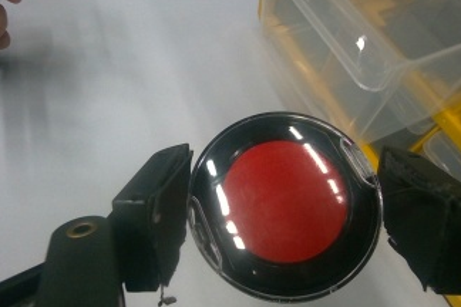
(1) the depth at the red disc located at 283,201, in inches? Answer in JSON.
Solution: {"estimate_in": 3.2}
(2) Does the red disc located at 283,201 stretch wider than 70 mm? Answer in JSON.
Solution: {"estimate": false}
